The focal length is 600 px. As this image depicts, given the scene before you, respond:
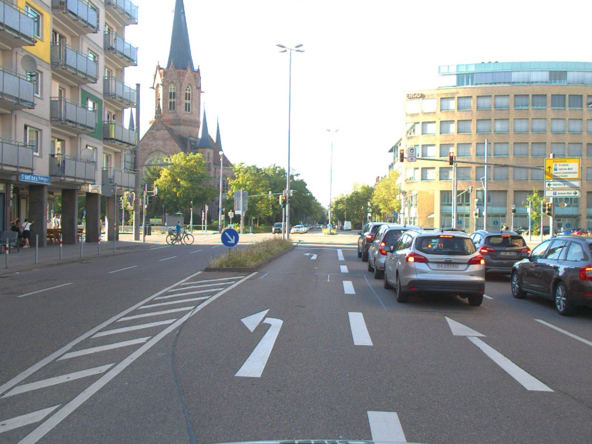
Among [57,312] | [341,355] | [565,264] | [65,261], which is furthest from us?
[65,261]

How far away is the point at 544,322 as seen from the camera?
10.4 metres

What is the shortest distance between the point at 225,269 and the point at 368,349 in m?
11.5

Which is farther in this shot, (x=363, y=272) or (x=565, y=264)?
(x=363, y=272)

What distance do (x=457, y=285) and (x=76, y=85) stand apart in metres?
29.1

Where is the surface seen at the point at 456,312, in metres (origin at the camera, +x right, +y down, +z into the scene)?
(3.04, 1.63, 11.35)

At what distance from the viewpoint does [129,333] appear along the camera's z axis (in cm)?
842

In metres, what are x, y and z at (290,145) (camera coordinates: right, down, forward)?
(-0.43, -5.60, 45.99)

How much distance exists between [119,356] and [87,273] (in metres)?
12.8

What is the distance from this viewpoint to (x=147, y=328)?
29.0 ft

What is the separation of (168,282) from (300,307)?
18.2ft

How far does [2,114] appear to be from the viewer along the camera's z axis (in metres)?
27.0

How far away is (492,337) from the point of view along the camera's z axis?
8.78m

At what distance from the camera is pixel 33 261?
2259 cm

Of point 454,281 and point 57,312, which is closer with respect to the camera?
point 57,312

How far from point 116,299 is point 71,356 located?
5388mm

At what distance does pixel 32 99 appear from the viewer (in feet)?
89.2

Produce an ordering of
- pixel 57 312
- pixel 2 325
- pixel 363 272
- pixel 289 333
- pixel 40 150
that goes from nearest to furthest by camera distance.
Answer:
pixel 289 333
pixel 2 325
pixel 57 312
pixel 363 272
pixel 40 150

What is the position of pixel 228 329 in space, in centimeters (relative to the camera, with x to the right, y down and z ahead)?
(-98, 149, 872)

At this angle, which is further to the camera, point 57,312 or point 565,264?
point 565,264

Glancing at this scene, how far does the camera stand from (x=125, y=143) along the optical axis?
40.6m

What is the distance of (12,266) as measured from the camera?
20.1m

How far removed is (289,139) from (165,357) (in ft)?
131
